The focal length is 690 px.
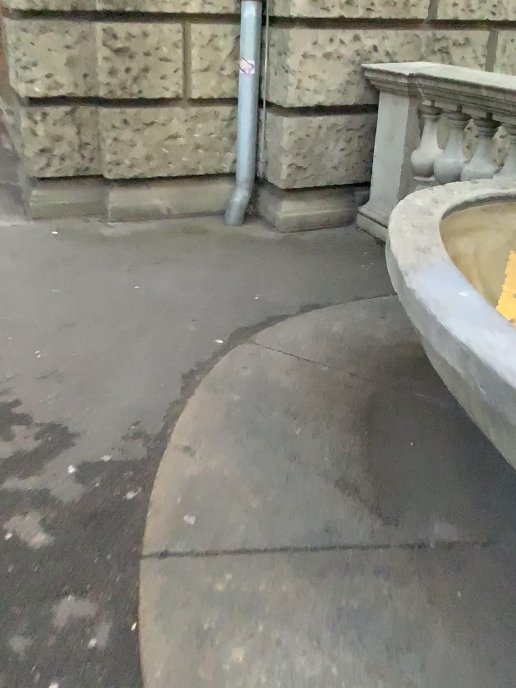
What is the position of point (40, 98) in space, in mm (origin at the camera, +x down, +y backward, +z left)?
(-1570, -4347, 1394)

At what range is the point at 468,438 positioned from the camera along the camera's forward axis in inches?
98.6

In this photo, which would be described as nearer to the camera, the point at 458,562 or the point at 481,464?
the point at 458,562

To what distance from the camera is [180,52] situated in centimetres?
438

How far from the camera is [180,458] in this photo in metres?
2.35

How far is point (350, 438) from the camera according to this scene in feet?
8.12

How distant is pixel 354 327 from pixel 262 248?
1.17m

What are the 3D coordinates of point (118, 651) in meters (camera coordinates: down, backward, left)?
(0.73, -1.68, 0.33)

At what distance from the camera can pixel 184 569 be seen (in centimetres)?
192

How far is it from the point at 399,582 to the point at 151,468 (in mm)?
866

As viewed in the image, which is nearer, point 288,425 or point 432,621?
point 432,621

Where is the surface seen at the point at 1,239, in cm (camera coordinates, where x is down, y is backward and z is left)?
(-65, -428, 160)

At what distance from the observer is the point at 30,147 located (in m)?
4.51

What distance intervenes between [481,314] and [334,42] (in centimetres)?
324

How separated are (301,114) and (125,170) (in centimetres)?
125

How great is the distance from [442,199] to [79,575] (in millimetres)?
1746

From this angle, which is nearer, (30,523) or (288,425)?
(30,523)

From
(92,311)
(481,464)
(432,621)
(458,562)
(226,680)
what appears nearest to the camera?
(226,680)

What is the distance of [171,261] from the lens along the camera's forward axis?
13.2ft

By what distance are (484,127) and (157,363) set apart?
222 centimetres

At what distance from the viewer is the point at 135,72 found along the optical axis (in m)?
4.35

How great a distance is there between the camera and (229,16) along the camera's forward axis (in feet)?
14.2

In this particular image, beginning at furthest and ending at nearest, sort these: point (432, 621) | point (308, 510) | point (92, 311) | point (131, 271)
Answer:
point (131, 271)
point (92, 311)
point (308, 510)
point (432, 621)
